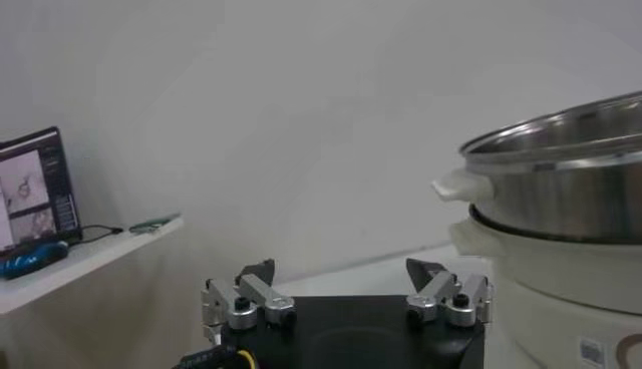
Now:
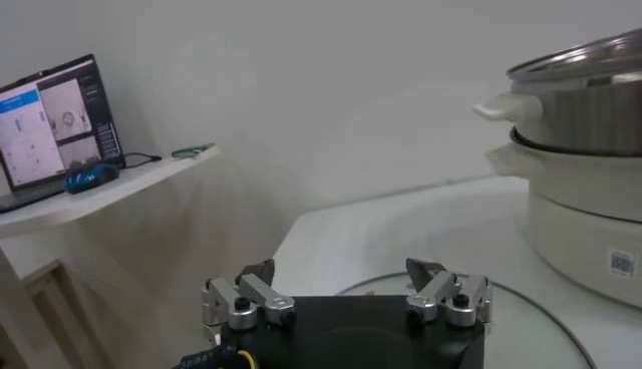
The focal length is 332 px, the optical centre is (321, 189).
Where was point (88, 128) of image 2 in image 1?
[45, 201]
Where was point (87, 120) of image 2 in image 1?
[45, 192]
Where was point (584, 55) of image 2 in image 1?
[528, 130]
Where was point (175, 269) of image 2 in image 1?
[133, 350]
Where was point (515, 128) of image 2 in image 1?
[473, 205]
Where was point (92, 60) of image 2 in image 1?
[56, 132]
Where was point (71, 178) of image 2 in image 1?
[9, 262]
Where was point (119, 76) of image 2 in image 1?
[85, 147]
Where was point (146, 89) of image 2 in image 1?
[112, 159]
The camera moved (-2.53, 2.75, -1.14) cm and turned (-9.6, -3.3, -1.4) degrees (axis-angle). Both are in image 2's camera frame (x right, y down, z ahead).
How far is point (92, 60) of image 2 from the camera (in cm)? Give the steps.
In image 1: (56, 132)
Lens distortion: small
Without the rotation = (56, 132) rotated by (9.6, 3.3, 1.4) degrees = (77, 70)
Shift in x = 77 − 92 = -15 px
Pixels from centre = 77 − 321 = -244 px
Depth = (focal length × move right − pixels from centre × move ahead) ÷ shift = (332 × (-2.53) − (-244) × (-1.14)) ÷ (-15) = (-839.96 − 278.16) ÷ (-15) = -1118.12 ÷ (-15) = 74.5 cm
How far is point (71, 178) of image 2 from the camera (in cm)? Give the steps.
In image 1: (9, 262)
Lens distortion: small
Without the rotation = (9, 262) rotated by (9.6, 3.3, 1.4) degrees = (48, 196)
Shift in x = 48 − 71 = -23 px
Pixels from centre = 48 − 321 = -273 px
Depth = (focal length × move right − pixels from centre × move ahead) ÷ shift = (332 × (-2.53) − (-273) × (-1.14)) ÷ (-23) = (-839.96 − 311.22) ÷ (-23) = -1151.18 ÷ (-23) = 50.1 cm
